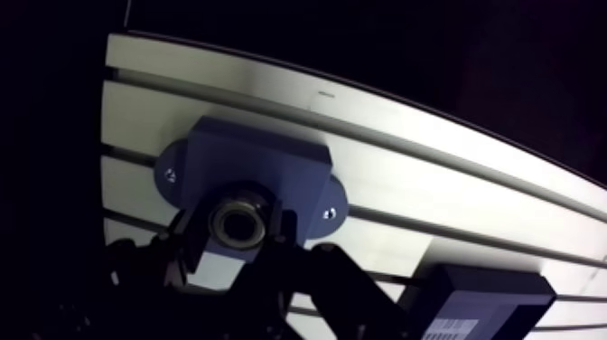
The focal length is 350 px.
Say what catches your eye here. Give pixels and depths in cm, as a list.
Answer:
- tray (479, 297): 21.9 cm

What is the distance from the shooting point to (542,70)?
0.177m

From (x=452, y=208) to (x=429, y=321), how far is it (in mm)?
87

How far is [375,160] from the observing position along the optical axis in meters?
0.203

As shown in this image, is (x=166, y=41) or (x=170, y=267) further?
(x=166, y=41)

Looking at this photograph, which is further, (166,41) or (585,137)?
(585,137)

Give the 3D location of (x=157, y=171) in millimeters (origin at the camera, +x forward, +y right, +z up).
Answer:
(192, -84, 5)

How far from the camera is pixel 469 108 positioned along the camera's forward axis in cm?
19.0

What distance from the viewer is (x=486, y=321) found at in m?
0.270

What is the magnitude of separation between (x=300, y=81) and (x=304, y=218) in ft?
0.242

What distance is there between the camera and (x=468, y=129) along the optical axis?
7.65 inches

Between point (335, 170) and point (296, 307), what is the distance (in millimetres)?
126

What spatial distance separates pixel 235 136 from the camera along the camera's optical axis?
0.172 metres

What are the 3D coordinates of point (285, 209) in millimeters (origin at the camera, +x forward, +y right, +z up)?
(184, -7, -16)

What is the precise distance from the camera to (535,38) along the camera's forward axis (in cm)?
16.8

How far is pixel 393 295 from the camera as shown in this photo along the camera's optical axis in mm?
256

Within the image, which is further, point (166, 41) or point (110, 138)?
point (110, 138)

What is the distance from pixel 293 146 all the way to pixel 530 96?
159 millimetres
